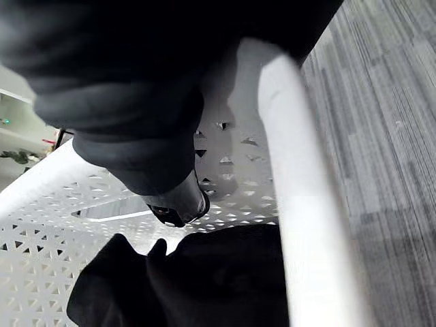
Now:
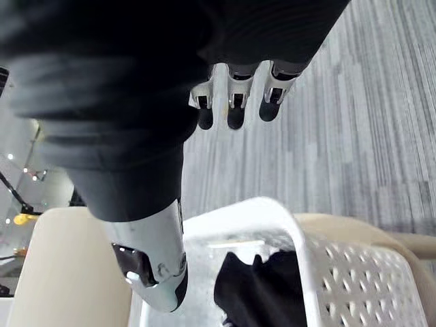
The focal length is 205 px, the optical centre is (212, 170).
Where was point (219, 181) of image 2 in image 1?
hidden
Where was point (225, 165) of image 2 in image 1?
hidden
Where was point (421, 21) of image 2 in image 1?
[326, 86]
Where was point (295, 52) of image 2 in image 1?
on the gripper
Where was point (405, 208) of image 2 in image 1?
hidden
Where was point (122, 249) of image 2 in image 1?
on the gripper
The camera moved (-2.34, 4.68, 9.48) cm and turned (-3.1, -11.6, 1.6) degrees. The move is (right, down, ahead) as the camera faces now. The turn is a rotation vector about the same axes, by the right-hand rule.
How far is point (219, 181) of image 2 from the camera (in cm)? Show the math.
Match in image 1: hidden, so can't triangulate
Estimated depth ≈ 129.5 cm
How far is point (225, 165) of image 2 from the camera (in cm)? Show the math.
Match in image 1: hidden, so can't triangulate
Estimated depth ≈ 126.8 cm
